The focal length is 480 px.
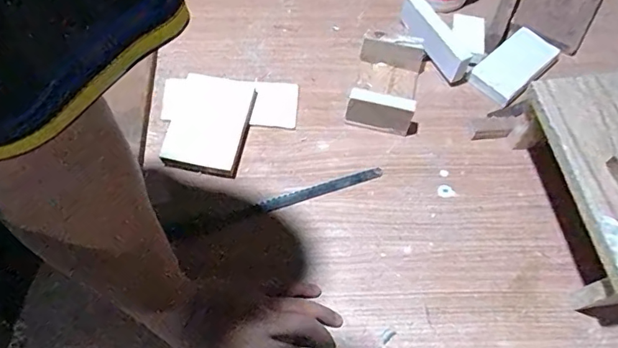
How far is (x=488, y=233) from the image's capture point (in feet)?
1.78

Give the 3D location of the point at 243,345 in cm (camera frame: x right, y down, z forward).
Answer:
(-5.9, 15.5, 43.1)

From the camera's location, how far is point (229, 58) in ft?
2.15

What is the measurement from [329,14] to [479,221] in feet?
1.18

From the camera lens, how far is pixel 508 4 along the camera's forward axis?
654mm

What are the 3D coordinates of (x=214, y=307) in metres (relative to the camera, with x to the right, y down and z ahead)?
(-0.089, 0.124, 0.446)

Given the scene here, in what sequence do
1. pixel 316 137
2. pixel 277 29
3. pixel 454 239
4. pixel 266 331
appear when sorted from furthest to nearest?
pixel 277 29 → pixel 316 137 → pixel 454 239 → pixel 266 331

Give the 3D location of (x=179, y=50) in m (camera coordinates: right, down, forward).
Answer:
(-0.173, -0.165, 0.647)

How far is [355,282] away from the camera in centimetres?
51.7

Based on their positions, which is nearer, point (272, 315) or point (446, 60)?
point (272, 315)

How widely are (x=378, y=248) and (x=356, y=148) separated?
13.1cm

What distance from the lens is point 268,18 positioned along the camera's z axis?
0.69 metres

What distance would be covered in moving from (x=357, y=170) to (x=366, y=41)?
0.554 ft

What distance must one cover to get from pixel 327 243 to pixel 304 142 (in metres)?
0.13

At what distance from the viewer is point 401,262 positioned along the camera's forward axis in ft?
1.73

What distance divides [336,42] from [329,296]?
1.155 ft

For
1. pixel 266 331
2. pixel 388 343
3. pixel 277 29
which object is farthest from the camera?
pixel 277 29

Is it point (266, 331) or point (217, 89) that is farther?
point (217, 89)

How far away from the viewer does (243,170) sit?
579mm

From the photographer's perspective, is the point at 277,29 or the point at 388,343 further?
the point at 277,29

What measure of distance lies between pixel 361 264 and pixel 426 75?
27.6cm

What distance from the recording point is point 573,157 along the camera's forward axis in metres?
0.47

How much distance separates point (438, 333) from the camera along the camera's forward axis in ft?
1.62
